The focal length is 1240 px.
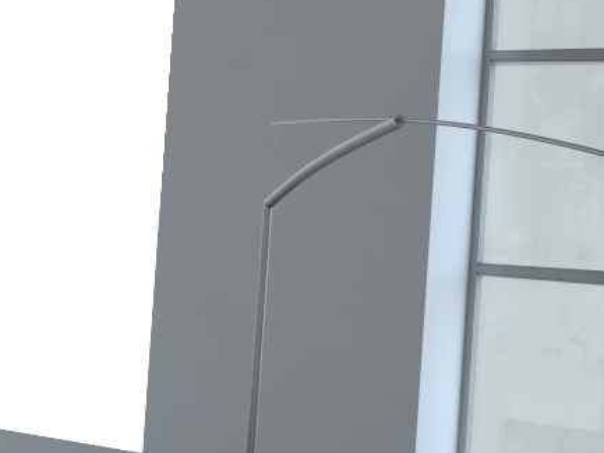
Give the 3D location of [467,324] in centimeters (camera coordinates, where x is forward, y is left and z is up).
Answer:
(442, -60, -35)

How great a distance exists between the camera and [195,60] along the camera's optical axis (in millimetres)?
4736

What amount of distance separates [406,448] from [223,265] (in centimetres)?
99

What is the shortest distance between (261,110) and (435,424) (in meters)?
1.30

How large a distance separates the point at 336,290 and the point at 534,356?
11.6m

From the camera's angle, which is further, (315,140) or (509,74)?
(509,74)

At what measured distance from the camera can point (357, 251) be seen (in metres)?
4.31

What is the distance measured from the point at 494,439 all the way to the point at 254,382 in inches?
508

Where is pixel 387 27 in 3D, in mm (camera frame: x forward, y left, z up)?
(4286, -296, 692)

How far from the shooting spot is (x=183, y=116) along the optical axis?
475 cm

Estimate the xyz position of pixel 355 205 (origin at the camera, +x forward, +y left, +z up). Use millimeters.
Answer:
(4323, -186, 73)

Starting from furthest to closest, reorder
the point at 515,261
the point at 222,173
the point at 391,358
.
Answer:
the point at 515,261 → the point at 222,173 → the point at 391,358

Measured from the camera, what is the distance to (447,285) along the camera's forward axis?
14.1 ft

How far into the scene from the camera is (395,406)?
420 cm

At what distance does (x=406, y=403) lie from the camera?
417 cm

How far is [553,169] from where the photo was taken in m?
16.2

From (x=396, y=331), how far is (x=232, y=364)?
70cm

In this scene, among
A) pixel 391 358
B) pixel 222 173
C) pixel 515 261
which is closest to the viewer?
pixel 391 358

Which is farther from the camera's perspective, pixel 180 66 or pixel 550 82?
pixel 550 82

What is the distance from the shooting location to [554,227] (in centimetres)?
1639

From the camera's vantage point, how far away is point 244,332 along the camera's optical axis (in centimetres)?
455

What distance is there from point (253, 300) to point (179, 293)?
338mm
